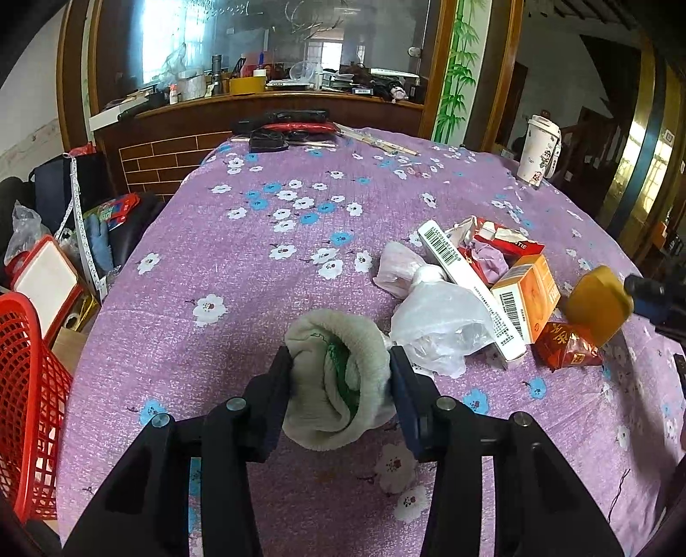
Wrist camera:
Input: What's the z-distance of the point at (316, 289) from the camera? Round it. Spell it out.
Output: eighteen centimetres
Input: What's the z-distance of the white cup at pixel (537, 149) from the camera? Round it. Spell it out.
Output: forty-three centimetres
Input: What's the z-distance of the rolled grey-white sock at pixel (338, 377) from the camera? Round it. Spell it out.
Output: ten centimetres
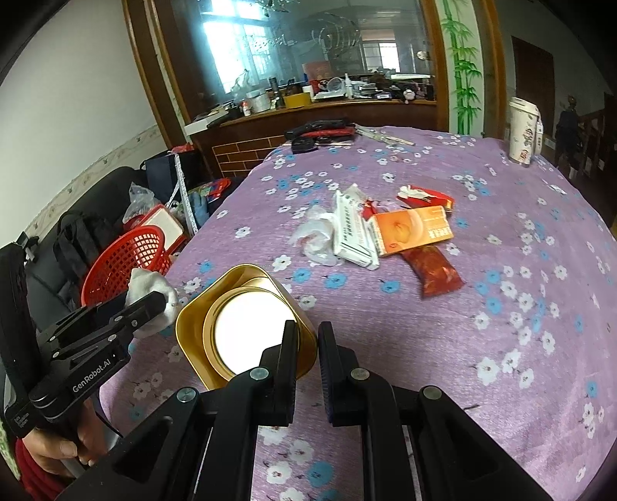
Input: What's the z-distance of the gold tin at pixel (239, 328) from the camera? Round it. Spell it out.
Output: twelve centimetres
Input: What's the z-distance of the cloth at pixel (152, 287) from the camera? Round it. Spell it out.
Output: seventeen centimetres
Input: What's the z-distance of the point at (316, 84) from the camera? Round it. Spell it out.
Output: eighty centimetres
